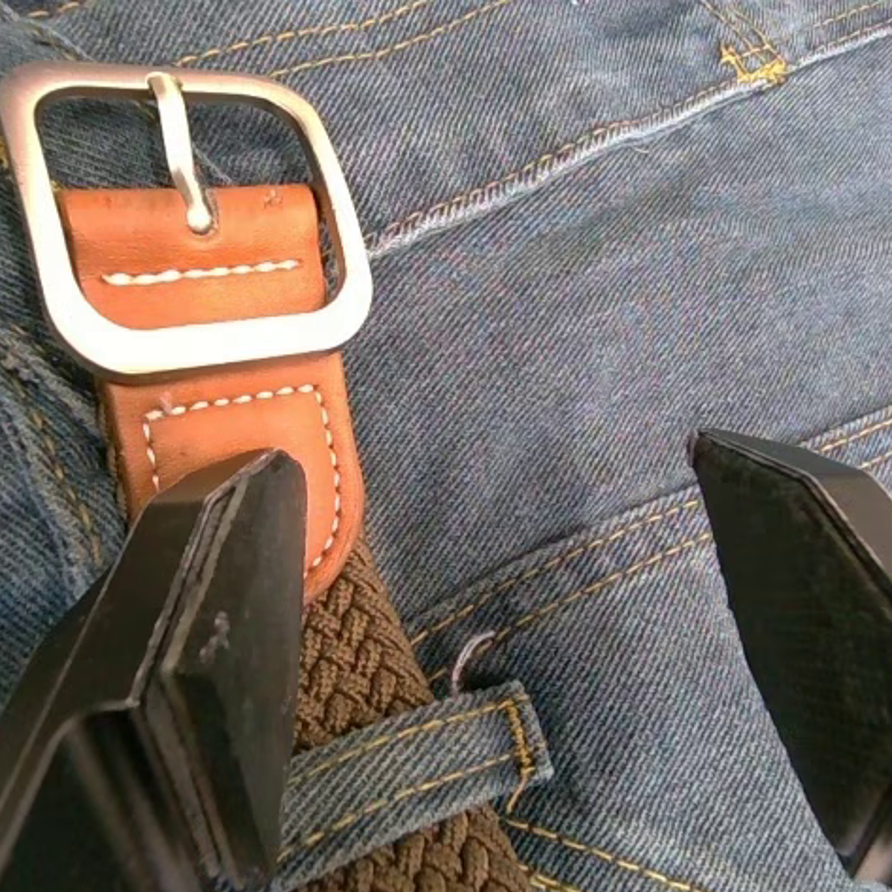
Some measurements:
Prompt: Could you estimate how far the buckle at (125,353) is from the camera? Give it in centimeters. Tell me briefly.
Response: Relative to the camera, the buckle at (125,353) sits at a depth of 9.2 centimeters.

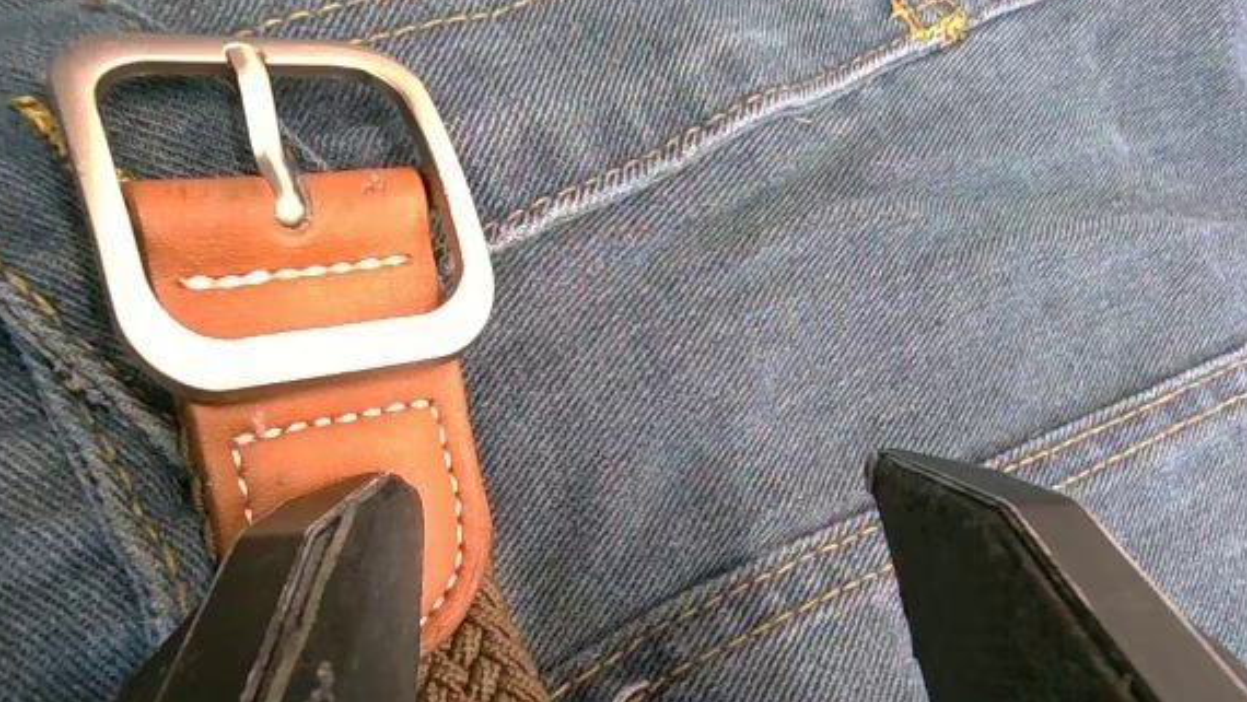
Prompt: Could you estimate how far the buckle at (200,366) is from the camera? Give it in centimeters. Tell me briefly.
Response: Relative to the camera, the buckle at (200,366) sits at a depth of 9.2 centimeters.

